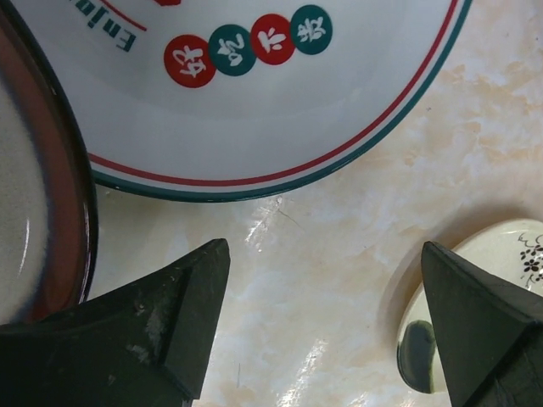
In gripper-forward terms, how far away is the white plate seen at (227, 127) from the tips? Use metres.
0.040 metres

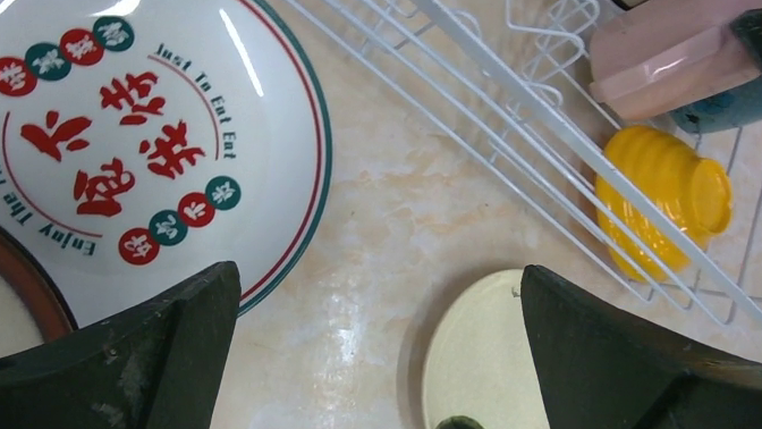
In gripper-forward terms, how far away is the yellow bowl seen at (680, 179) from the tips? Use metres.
0.157 metres

